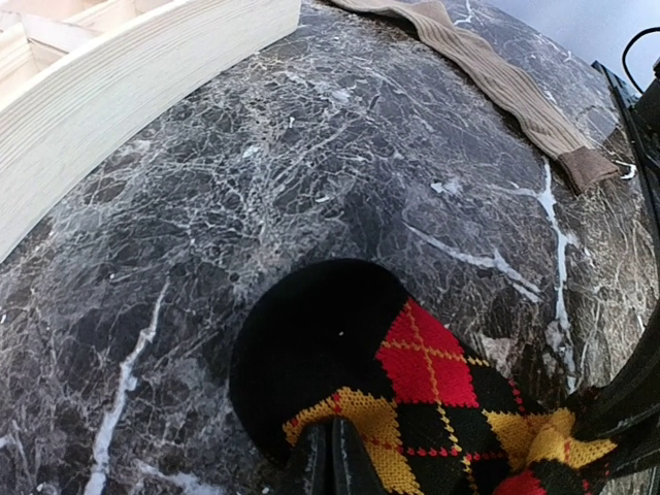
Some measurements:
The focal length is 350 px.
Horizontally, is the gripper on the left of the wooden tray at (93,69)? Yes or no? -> no
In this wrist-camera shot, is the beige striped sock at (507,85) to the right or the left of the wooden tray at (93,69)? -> right
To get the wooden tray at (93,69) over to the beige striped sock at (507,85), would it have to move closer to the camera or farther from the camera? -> farther
